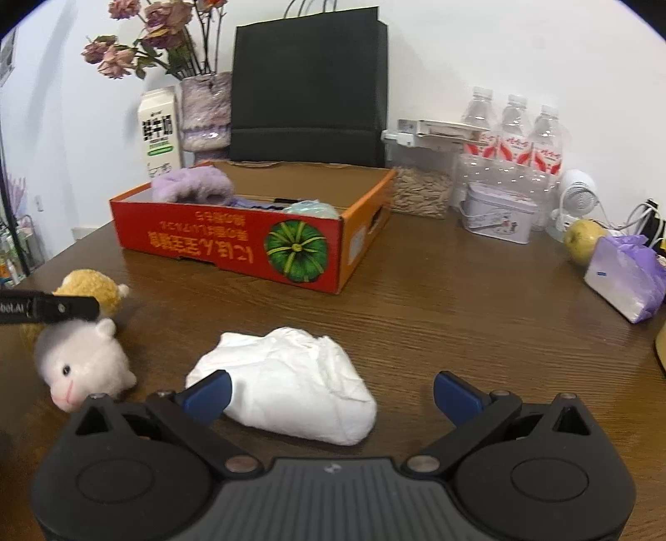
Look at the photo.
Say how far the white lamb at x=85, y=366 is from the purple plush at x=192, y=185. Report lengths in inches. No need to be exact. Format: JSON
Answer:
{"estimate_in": 9}
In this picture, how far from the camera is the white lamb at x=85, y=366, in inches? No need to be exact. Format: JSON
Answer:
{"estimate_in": 5}
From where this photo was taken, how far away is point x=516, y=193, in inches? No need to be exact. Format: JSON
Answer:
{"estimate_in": 16}
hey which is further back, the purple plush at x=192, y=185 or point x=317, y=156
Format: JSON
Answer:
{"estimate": "point x=317, y=156"}
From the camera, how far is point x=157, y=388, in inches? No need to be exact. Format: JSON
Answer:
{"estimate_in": 7}
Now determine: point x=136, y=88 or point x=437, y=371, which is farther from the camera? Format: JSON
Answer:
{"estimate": "point x=136, y=88"}
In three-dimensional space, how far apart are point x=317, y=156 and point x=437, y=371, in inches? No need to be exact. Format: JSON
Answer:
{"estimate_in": 15}
